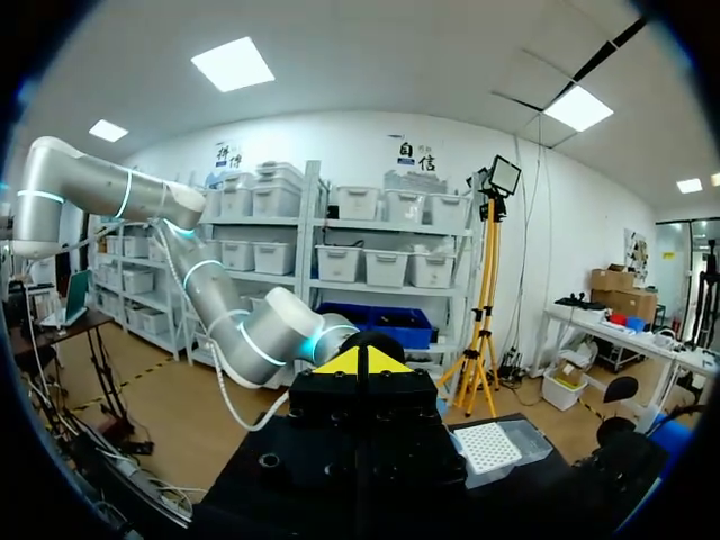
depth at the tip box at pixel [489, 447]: 0.30 m
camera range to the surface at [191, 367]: 1.63 m
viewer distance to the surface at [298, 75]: 1.51 m
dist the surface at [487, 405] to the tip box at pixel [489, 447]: 1.66 m
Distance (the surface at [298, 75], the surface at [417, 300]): 2.28 m
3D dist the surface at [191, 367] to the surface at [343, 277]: 1.73 m
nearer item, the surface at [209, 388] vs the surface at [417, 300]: the surface at [209, 388]
